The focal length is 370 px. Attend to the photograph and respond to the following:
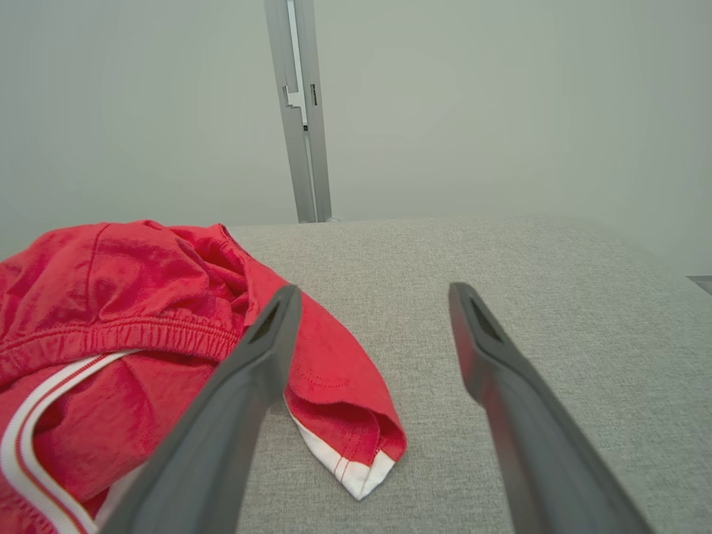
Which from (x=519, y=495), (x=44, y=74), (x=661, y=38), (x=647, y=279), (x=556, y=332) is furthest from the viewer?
(x=44, y=74)

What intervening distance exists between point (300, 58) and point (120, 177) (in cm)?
43.9

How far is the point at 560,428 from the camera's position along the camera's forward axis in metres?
0.063

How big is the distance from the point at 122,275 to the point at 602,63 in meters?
0.790

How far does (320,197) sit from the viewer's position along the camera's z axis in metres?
0.778

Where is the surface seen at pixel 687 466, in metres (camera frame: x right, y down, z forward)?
(0.180, 0.108, 0.189)

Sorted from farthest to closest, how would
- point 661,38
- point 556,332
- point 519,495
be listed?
point 661,38 > point 556,332 > point 519,495

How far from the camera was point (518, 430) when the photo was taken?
6.6 cm

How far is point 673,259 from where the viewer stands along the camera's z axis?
2.687 ft

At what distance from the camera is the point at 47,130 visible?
2.292 feet

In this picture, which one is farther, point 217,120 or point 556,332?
point 217,120

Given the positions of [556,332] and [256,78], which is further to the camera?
[256,78]

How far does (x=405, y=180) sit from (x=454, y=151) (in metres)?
0.110

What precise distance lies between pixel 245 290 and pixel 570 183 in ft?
2.415

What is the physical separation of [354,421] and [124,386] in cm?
11.9

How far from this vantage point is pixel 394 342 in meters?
0.275

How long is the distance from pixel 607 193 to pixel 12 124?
1200 mm

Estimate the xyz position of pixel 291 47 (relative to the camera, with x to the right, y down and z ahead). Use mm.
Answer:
(-112, -383, 631)

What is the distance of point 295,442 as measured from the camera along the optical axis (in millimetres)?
212

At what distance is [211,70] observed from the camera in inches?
25.47

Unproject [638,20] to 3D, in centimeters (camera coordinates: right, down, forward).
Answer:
(47.3, -41.4, 58.4)

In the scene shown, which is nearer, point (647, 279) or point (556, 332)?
point (556, 332)

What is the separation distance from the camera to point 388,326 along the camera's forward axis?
0.949 ft
